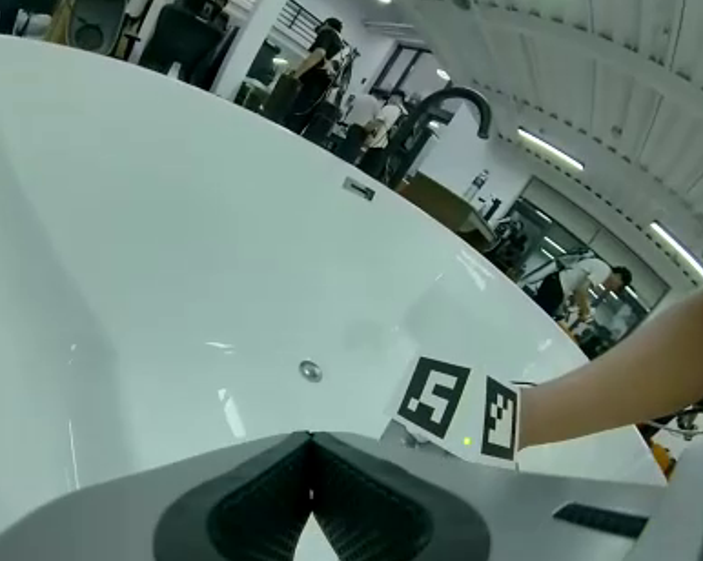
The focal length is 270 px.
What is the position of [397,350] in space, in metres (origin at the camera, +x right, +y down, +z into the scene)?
(0.178, 0.261, 1.019)

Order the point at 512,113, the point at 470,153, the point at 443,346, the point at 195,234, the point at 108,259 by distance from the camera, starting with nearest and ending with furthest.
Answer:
the point at 108,259 → the point at 195,234 → the point at 443,346 → the point at 512,113 → the point at 470,153

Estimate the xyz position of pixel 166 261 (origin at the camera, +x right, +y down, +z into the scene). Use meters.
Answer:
(-0.310, -0.037, 0.402)

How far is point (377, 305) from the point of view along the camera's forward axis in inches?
36.88

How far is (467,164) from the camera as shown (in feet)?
20.481

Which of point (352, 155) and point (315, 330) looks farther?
point (315, 330)

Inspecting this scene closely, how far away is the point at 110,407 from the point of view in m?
0.296

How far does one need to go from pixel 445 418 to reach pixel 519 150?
7.253 m

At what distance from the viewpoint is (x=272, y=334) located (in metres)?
0.647

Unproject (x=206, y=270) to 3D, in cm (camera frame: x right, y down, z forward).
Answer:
(-26.5, -2.2, 46.3)

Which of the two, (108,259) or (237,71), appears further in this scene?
(237,71)

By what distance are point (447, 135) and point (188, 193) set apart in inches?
296.84

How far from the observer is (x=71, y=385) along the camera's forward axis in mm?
259

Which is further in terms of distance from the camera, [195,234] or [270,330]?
[270,330]

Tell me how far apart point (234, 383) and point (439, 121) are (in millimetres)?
8396

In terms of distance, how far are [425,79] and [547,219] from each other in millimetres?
5153

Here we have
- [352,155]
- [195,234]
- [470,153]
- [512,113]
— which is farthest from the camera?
[470,153]

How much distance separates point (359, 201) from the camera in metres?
0.643

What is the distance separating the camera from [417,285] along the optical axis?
3.499 feet

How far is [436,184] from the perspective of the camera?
66.16 inches

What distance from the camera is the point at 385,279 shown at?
0.884 m

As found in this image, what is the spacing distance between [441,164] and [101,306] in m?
7.342

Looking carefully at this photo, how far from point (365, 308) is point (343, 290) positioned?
0.502 ft
